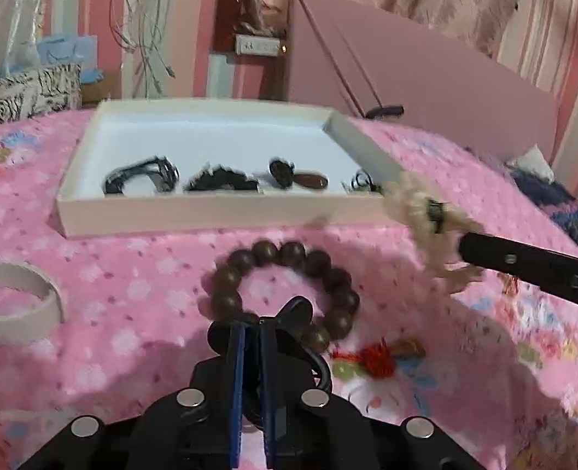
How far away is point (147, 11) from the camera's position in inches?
32.17

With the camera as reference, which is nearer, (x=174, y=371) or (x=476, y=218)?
(x=174, y=371)

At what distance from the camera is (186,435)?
0.200 feet

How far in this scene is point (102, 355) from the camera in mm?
149

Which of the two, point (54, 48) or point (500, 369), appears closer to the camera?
point (500, 369)

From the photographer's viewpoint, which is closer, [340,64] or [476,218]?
[476,218]

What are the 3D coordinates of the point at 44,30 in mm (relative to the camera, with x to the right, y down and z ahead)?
(-736, -663, 702)

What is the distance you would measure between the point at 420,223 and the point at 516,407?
0.143 metres

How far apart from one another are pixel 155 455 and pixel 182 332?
130 millimetres

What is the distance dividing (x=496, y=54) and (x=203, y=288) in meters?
1.840

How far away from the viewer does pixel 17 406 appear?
0.354ft

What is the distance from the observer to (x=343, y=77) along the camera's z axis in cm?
106.0

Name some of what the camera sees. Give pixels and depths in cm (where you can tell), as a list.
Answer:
- red knot charm (377, 355): 18.1 cm
- pink headboard (415, 65): 114.9 cm
- white watch band (5, 306)
- white tray (197, 224): 24.2 cm
- brown bead bracelet (284, 284)

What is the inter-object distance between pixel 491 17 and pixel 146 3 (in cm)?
148.9

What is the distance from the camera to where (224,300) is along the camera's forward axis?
18.3 cm

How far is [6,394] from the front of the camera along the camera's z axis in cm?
11.0

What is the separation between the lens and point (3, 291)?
0.514 ft

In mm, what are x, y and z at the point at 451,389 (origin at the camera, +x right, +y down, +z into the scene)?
(103, 92, 175)
